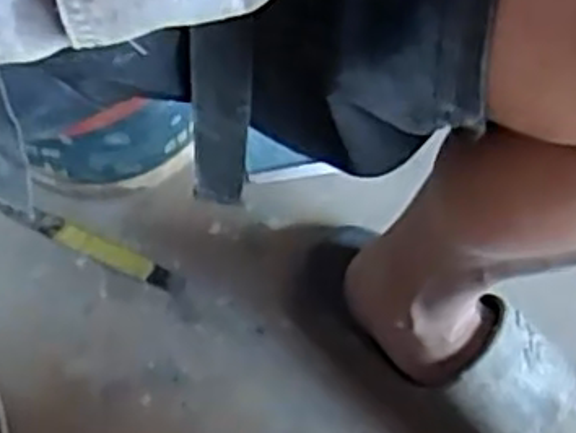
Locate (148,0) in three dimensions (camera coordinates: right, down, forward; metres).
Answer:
(-0.045, -0.069, 0.300)

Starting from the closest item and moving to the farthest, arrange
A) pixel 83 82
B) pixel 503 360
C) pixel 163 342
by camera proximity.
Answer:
1. pixel 83 82
2. pixel 503 360
3. pixel 163 342

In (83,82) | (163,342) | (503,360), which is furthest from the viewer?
(163,342)

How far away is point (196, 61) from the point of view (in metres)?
0.462

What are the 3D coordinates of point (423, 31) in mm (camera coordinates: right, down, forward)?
(50, -68, 347)

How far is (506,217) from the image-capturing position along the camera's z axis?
1.368ft

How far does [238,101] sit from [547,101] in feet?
0.613

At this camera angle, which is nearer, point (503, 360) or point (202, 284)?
point (503, 360)

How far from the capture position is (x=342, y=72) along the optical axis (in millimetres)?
379

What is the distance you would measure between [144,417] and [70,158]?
19.2cm

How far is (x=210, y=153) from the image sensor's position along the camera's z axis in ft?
1.704

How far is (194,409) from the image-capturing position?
2.227ft

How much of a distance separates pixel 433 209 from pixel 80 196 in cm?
34.1

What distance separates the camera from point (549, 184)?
376mm

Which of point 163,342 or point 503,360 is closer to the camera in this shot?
point 503,360

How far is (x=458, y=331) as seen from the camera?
2.006 ft

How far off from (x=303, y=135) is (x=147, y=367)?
284 mm

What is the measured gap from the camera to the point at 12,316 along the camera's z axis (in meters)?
0.709

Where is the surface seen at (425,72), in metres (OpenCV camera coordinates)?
(0.052, -0.054, 0.357)

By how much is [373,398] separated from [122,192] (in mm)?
251

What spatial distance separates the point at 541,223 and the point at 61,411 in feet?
1.321

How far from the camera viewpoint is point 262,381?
693 millimetres
